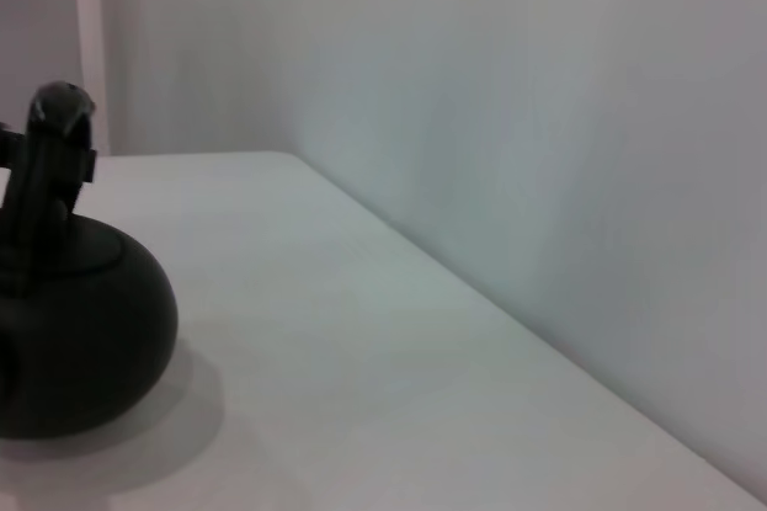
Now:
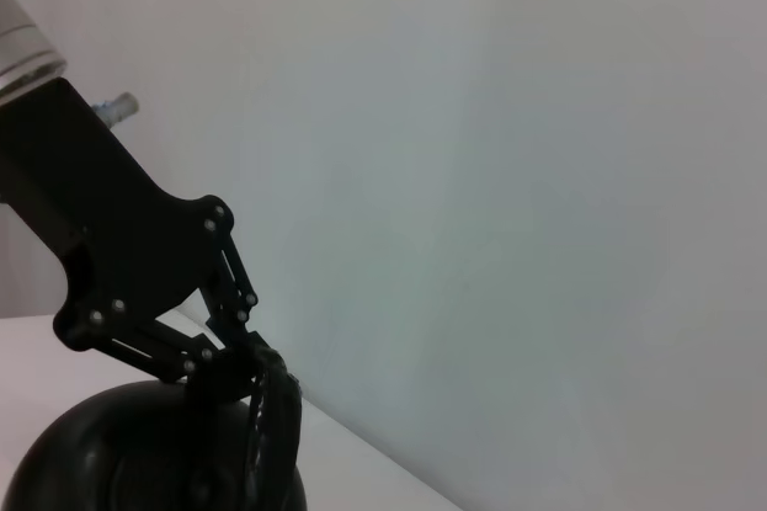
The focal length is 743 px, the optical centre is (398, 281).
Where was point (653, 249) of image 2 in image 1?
out of view
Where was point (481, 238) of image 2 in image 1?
[652, 81]
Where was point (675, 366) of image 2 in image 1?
out of view
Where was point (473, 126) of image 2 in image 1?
out of view
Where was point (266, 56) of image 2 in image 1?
out of view
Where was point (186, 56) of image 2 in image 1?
out of view
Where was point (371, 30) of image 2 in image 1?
out of view
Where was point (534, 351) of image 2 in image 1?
[704, 216]
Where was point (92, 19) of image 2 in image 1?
out of view
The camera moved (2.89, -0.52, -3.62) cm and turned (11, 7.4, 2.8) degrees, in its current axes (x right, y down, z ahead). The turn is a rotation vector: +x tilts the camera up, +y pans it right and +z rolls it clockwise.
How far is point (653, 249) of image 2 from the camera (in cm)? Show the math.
Match in image 1: out of view, so can't triangulate
Depth by eye: about 40.9 cm
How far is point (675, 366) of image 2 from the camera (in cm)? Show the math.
Match in image 1: out of view, so can't triangulate
Depth by eye: about 40.7 cm
